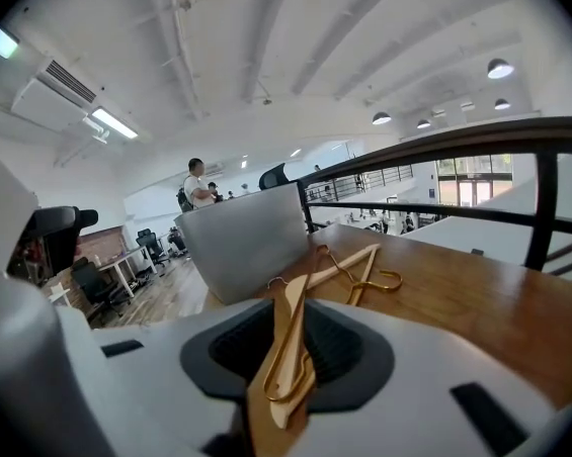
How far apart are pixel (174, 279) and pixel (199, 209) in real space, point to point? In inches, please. 121.3 inches
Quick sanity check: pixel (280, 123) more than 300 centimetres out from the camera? yes
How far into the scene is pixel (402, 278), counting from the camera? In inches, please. 10.1 inches
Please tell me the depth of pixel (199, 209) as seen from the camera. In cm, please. 26.7 centimetres
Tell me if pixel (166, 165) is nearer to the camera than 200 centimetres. no
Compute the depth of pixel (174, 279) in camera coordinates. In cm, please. 244.6 centimetres
